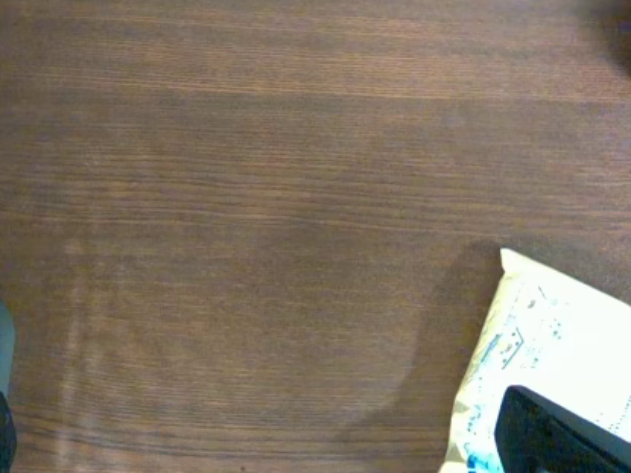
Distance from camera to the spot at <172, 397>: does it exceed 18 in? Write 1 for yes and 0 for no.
0
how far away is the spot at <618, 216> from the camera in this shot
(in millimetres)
391
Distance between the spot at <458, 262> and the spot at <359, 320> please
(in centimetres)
8.4
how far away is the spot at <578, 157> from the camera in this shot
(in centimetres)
39.7
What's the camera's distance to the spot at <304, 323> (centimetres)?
35.6
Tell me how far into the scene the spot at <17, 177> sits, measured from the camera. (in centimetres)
35.7
